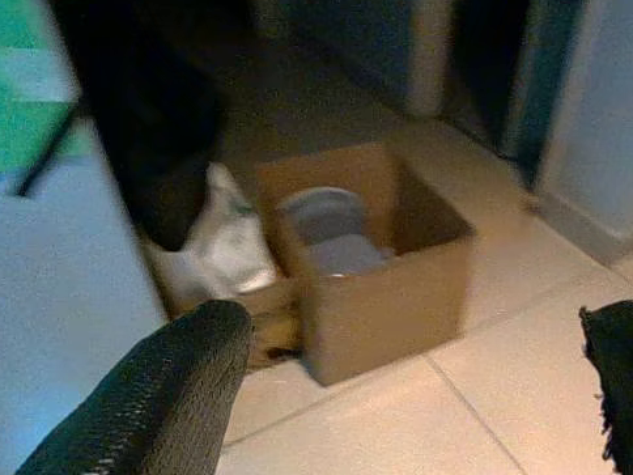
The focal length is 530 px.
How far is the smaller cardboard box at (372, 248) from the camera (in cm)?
91.1
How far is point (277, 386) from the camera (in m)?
0.975
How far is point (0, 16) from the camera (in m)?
0.415
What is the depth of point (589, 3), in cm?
103.0
